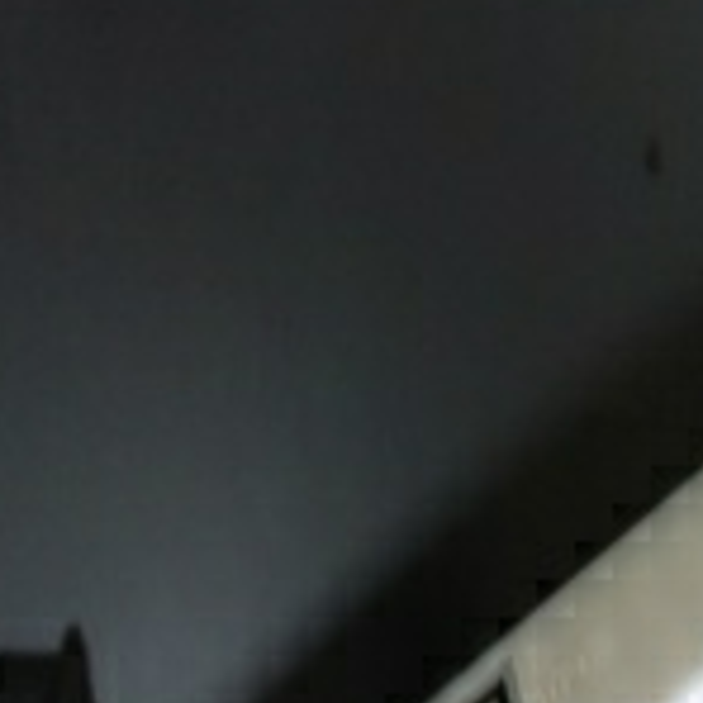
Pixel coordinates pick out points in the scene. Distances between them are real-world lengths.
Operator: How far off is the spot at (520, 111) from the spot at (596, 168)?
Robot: 1.7 centimeters
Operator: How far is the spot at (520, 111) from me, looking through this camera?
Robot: 14.4 centimeters
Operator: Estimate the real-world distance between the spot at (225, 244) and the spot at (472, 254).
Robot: 4.9 centimeters
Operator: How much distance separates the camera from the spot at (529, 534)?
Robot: 15.9 centimeters
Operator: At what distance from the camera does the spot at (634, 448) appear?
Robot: 15.6 centimeters
